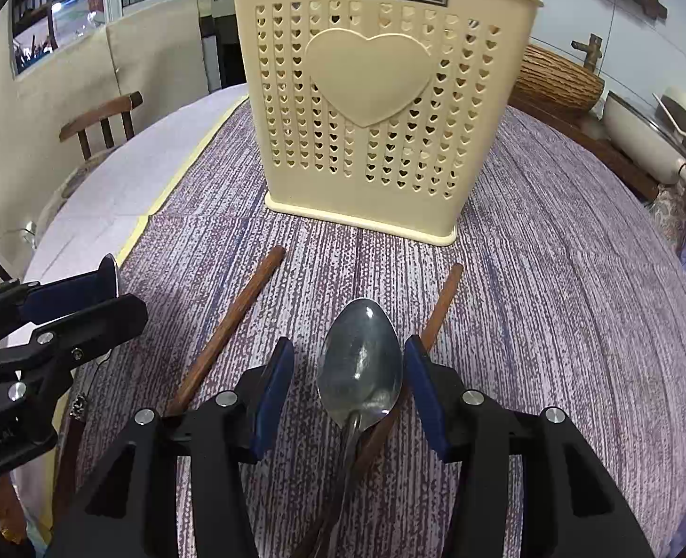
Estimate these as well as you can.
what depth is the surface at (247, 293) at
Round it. 0.15 meters
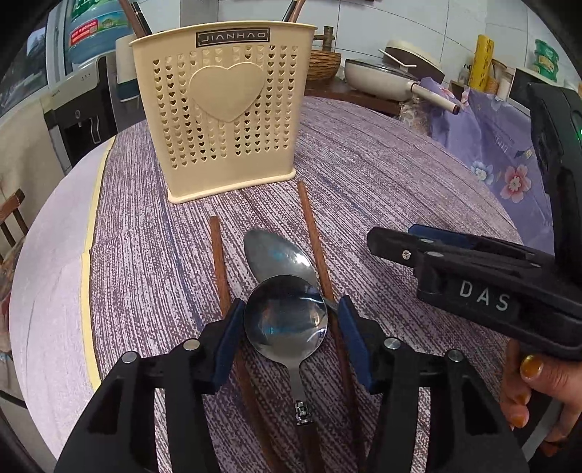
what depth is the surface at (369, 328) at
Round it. 0.08 meters
